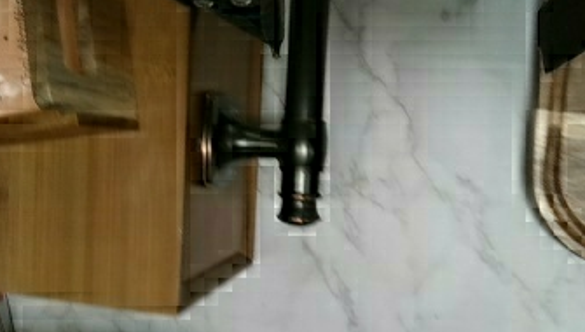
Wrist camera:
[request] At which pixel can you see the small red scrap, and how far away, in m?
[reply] not in this picture
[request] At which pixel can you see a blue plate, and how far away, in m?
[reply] not in view
